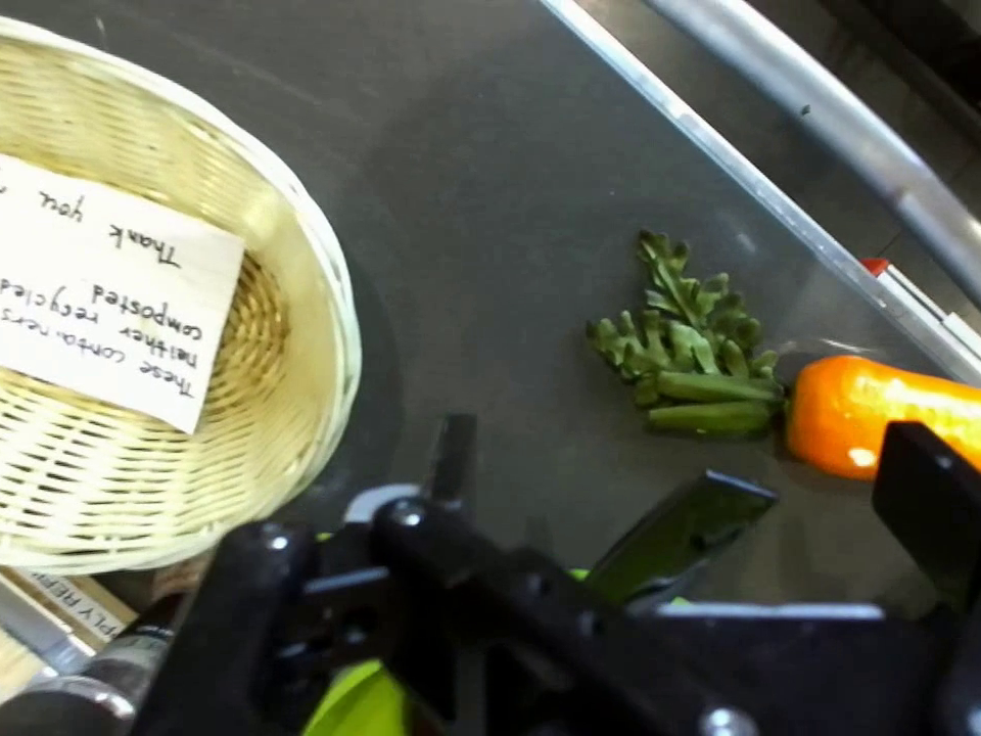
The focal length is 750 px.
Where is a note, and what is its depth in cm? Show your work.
Pixel: (67, 282)
Edges: (13, 368), (78, 179)
Apparent size = √((78 − 13)² + (368 − 179)²) = 200 px
True size ≈ 7.6 cm
Distance = focal length × true size / apparent size = 750 × 7.6 / 200 = 28.5 cm
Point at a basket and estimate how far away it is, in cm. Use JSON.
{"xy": [45, 481], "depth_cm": 26.7}
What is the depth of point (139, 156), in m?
0.26
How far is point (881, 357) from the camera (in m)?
0.27
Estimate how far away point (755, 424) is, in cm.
26.1
